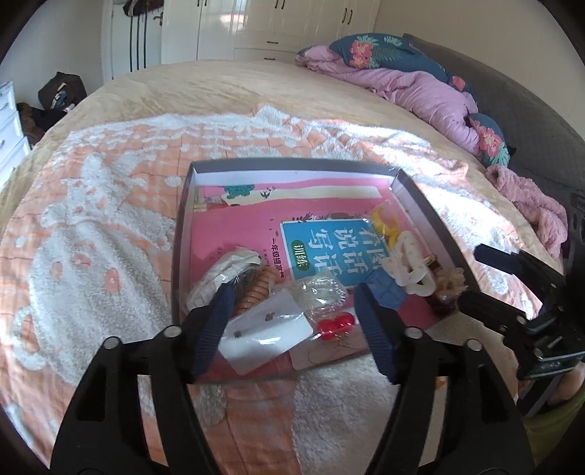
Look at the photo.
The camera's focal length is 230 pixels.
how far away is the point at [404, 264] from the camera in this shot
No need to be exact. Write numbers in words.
one hundred ninety-six millimetres
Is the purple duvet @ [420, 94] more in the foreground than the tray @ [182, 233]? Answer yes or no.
no
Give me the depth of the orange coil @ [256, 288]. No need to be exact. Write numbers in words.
one hundred seventy-five millimetres
